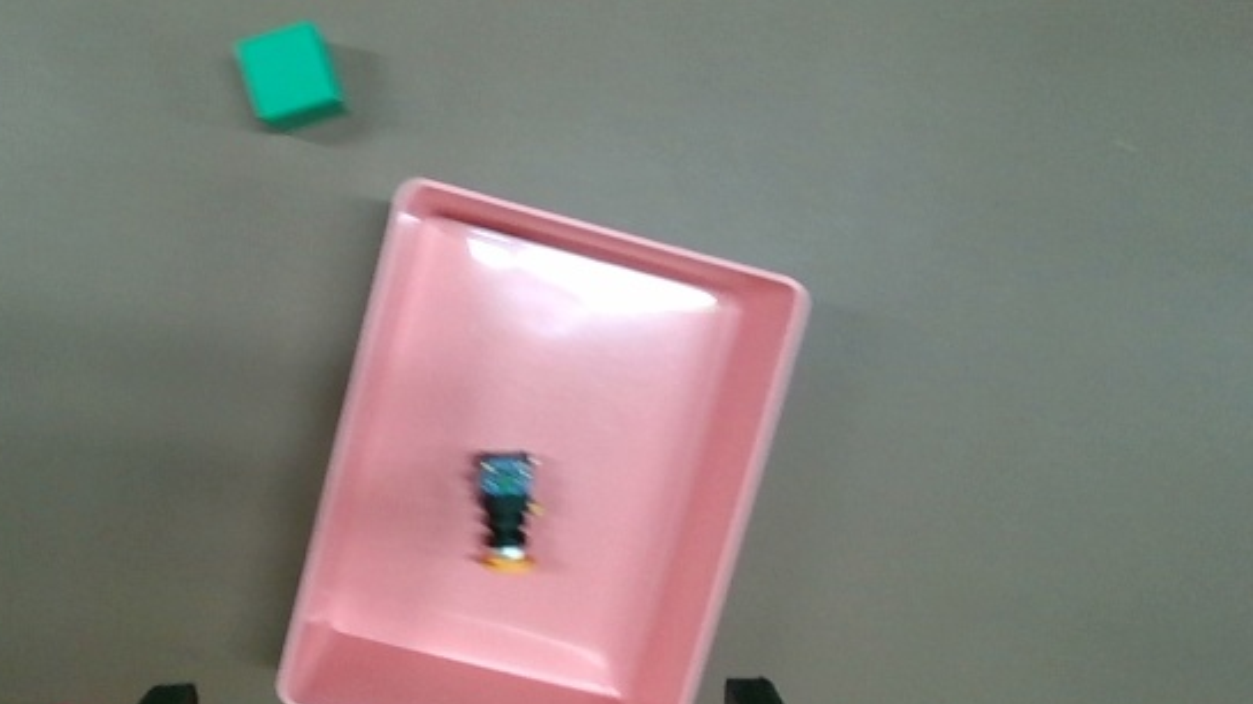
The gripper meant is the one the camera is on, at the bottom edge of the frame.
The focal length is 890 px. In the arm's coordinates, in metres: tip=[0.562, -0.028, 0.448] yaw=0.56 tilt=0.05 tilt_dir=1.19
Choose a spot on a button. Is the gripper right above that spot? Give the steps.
Button: at (511, 511)
Going straight down, the gripper lands at: (476, 398)
Offset right in the picture ~ 0.022 m
Offset up in the picture ~ -0.070 m
Picture right, in the arm's axes = (cos(yaw), sin(yaw)) = (cos(0.56), sin(0.56)) = (0.847, 0.531)
Picture up, in the arm's axes = (-sin(yaw), cos(yaw)) = (-0.531, 0.847)
Move = offset right * picture right + offset up * picture up = 0.022 * (0.847, 0.531) + (-0.070) * (-0.531, 0.847) = (0.056, -0.048) m
Target = tip + move = (0.562, -0.028) + (0.056, -0.048) = (0.618, -0.076) m
Length of the move = sqrt(0.056**2 + (-0.048)**2) = 0.074 m
Lined up (within 0.02 m)? 0.074 >= 0.02, so no
